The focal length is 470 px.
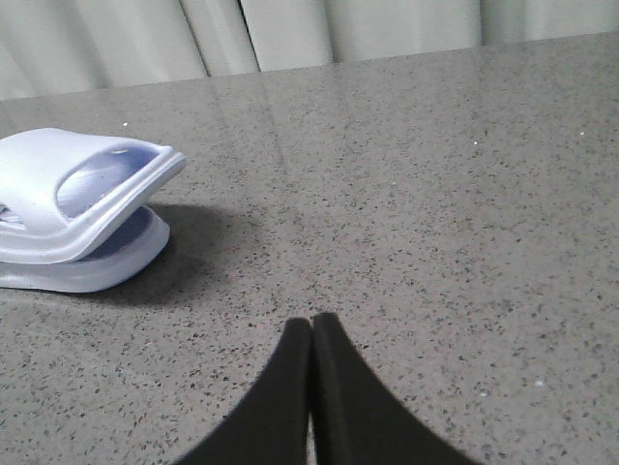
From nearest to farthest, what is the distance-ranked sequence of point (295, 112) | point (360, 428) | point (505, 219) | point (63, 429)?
point (360, 428), point (63, 429), point (505, 219), point (295, 112)

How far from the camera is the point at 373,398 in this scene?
0.077 metres

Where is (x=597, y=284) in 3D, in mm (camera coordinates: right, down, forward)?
(142, 31, 239)

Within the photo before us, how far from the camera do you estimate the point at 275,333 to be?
0.256m

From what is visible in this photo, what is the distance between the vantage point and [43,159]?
0.272 meters

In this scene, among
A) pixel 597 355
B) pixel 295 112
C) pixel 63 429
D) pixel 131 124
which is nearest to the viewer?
pixel 597 355

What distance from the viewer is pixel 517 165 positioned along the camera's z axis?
332 mm

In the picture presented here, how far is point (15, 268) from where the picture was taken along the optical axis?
0.319 metres

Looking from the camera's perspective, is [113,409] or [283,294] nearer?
[113,409]

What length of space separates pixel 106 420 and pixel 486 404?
0.179 m

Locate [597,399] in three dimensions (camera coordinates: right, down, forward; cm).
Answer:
(11.5, 7.2, 19.4)

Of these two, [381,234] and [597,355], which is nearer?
[597,355]

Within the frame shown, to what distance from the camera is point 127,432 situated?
0.227 metres

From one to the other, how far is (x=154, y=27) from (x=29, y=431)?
20.09 inches

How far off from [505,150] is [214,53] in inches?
15.93

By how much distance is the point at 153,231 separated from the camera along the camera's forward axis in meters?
0.326

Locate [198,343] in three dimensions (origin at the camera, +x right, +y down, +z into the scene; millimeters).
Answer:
(-63, 67, 262)

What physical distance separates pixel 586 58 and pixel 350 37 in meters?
0.248

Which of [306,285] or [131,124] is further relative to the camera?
[131,124]

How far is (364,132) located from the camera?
0.418 meters

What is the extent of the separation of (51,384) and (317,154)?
251 mm

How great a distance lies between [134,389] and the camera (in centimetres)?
24.6

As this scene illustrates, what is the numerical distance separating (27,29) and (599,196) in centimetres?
71.9
